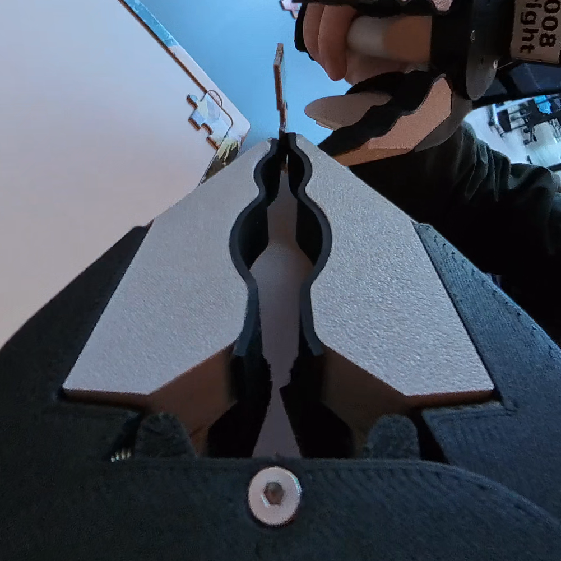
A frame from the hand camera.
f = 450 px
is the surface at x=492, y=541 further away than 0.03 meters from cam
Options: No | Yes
Yes
